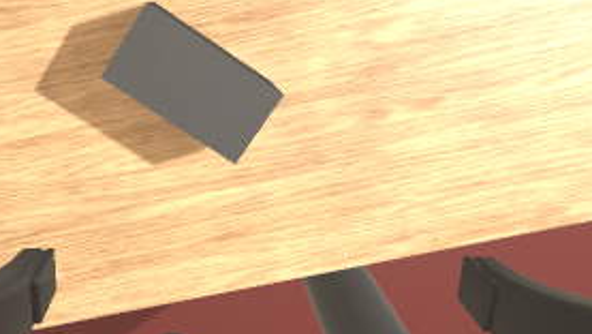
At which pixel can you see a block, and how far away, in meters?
(191, 82), 0.370 meters

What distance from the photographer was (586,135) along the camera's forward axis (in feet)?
1.633

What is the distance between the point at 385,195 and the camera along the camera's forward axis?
0.485 m

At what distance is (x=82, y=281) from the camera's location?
18.29 inches

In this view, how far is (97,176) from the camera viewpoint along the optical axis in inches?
17.56

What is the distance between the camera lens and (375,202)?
1.592 feet

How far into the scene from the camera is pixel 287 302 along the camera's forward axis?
4.380 feet

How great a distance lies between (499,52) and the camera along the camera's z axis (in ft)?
1.544
